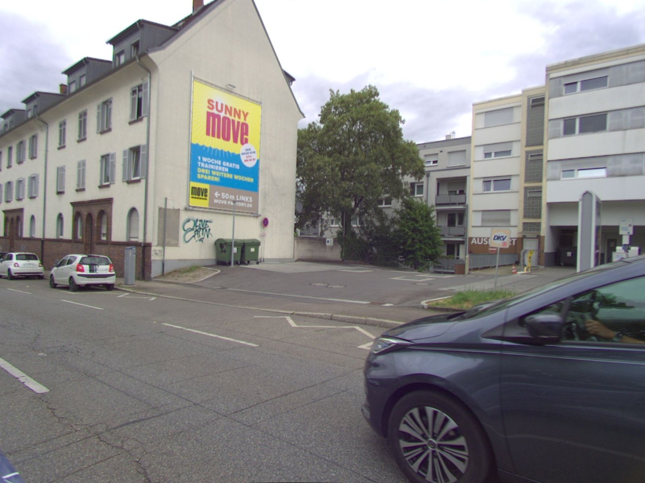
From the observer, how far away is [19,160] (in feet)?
109

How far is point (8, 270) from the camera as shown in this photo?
817 inches

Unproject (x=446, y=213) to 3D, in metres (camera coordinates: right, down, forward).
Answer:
(11.20, -2.48, 37.34)

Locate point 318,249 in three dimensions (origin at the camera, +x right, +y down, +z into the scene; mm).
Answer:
(-344, 552, 29037)

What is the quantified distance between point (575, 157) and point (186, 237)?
24.3 m

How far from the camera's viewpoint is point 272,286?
15.9 meters

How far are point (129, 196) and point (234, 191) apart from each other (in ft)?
18.3

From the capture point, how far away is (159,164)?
19.1m

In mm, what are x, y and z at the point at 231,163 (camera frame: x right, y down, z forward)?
(-5172, -4306, 22521)

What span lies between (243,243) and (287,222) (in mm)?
4944

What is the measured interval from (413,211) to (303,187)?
8982 millimetres

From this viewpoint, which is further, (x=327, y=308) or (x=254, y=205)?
(x=254, y=205)

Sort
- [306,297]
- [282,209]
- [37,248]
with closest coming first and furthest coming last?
[306,297], [282,209], [37,248]

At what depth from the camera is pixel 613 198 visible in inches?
994

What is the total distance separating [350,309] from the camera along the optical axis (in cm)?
1106

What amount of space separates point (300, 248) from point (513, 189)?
18.0 meters

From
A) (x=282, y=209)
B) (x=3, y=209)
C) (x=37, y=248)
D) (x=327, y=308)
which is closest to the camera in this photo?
(x=327, y=308)

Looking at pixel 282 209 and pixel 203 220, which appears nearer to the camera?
pixel 203 220

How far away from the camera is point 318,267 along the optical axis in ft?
85.0

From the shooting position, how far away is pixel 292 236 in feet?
88.4

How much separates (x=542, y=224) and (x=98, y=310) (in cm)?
3016

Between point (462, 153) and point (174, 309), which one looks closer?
point (174, 309)

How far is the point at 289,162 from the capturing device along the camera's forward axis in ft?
87.2
